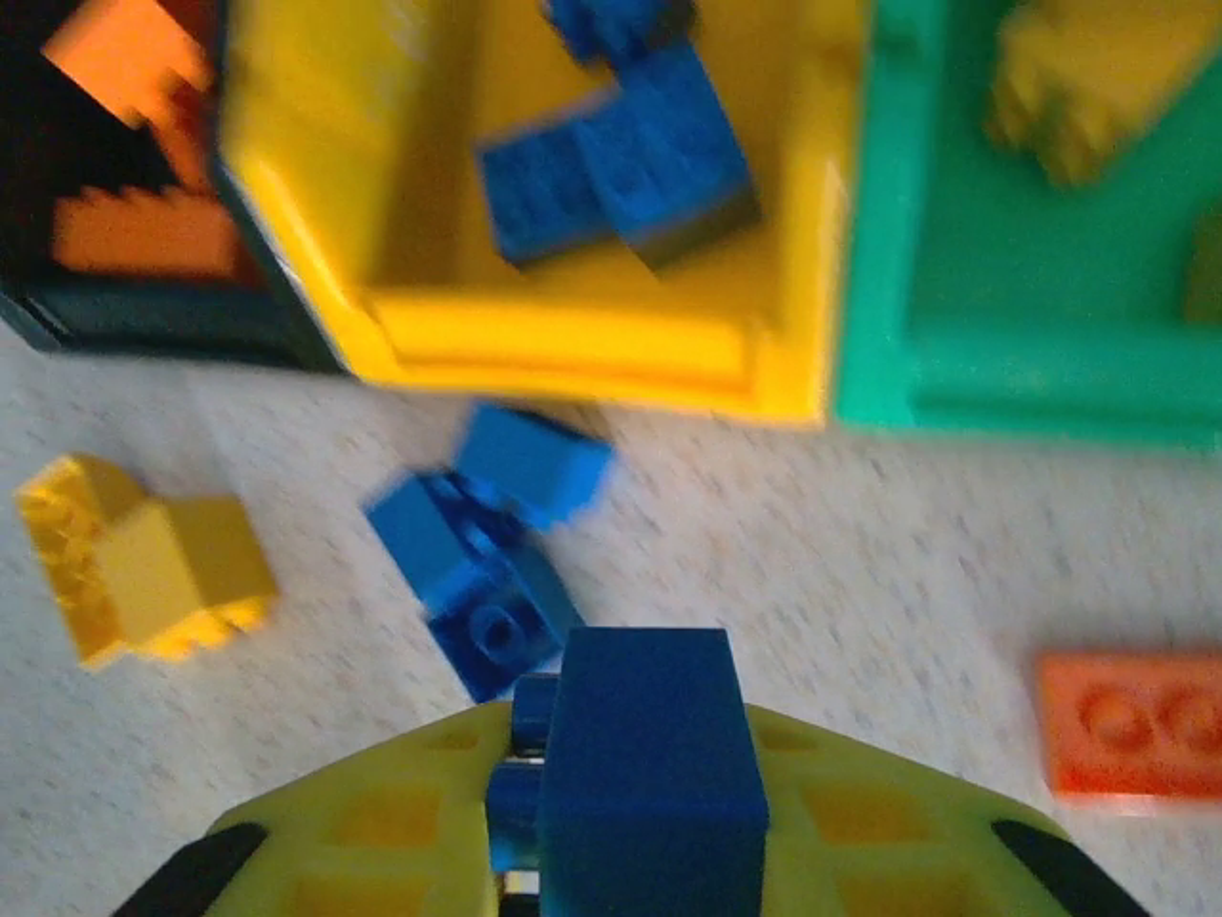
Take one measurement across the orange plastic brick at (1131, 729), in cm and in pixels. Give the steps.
Actual span ≈ 3.2 cm
Edge pixels: (1131, 656), (1131, 803)
Apparent span = 803 - 656 = 147 px
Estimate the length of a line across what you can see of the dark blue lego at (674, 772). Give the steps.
Actual span ≈ 1.9 cm
Edge pixels: (545, 772), (758, 772)
Apparent span = 758 - 545 = 213 px
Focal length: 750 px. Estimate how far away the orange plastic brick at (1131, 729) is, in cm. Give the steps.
Distance = focal length × actual span / apparent span = 750 × 3.2 / 147 = 16.3 cm
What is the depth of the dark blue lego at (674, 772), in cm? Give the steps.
Distance = focal length × actual span / apparent span = 750 × 1.9 / 213 = 6.7 cm
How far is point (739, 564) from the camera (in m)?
0.201
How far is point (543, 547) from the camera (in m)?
0.217
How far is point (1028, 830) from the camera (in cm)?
6.1
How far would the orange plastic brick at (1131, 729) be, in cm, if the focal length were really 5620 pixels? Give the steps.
Distance = focal length × actual span / apparent span = 5620 × 3.2 / 147 = 122.3 cm
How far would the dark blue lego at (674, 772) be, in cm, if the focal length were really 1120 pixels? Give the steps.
Distance = focal length × actual span / apparent span = 1120 × 1.9 / 213 = 10.0 cm
